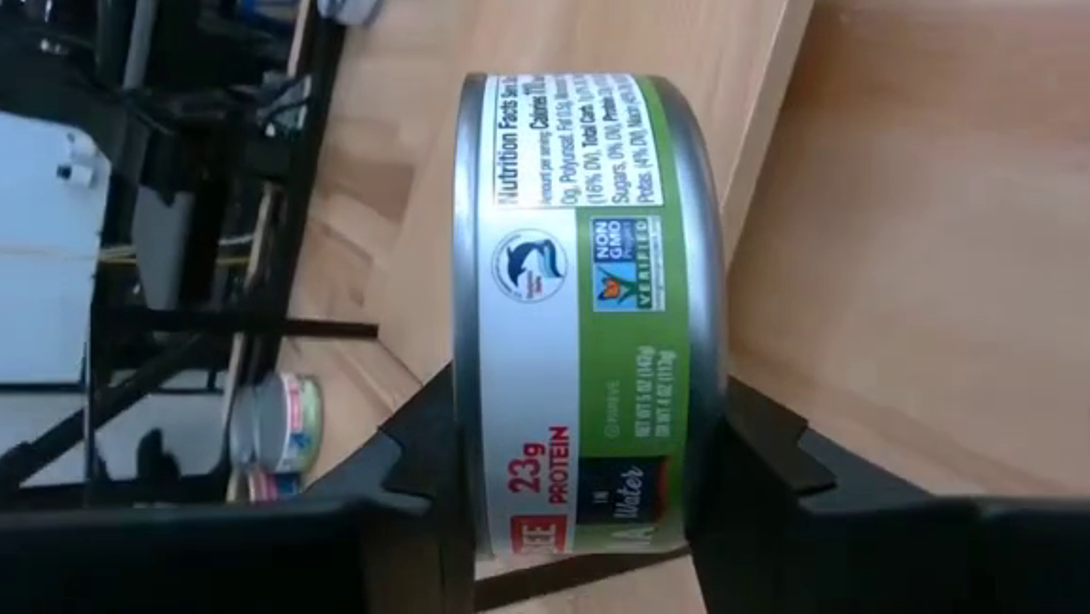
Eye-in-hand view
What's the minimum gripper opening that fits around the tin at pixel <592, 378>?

34 millimetres.

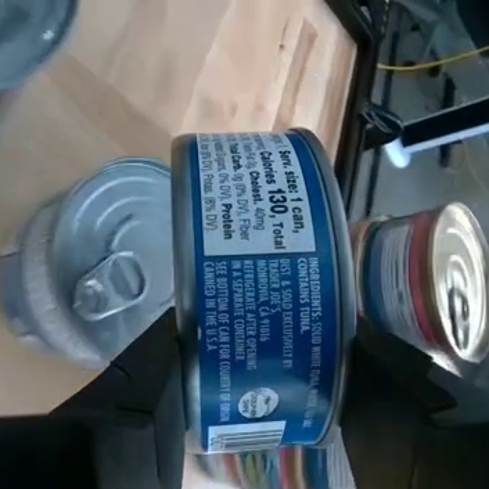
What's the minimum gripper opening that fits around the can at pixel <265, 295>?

34 millimetres.

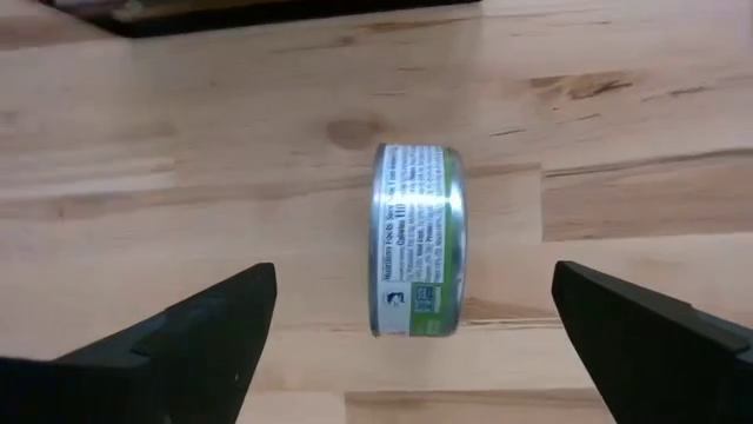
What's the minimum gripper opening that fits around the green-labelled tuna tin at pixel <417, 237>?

34 millimetres.

